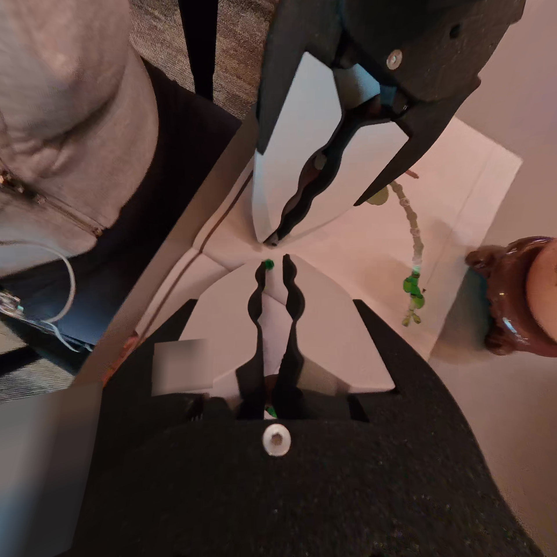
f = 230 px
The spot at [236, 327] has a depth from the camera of 3.2 inches.
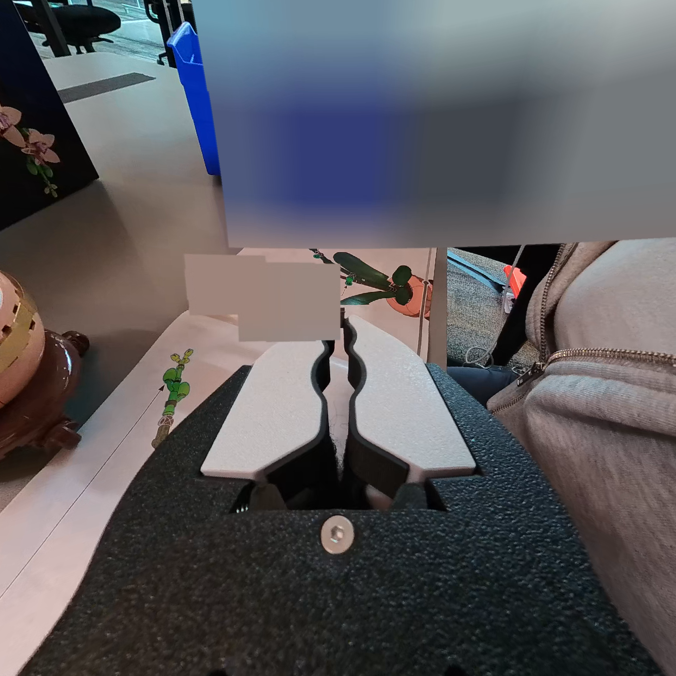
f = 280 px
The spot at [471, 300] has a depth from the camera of 54.0 inches.
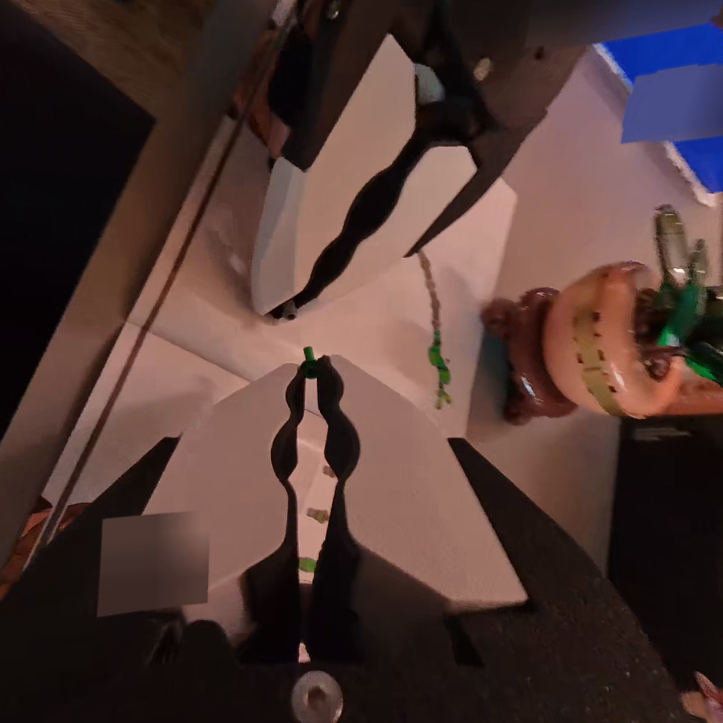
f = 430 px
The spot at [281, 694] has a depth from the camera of 1.8 inches.
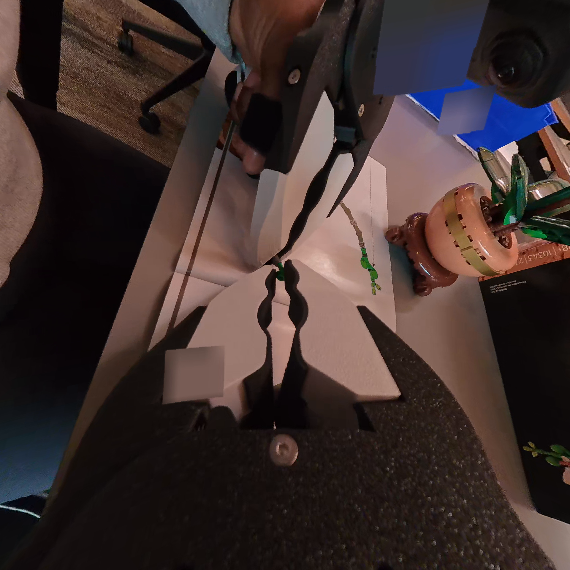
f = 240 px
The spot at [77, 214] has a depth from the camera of 8.5 inches.
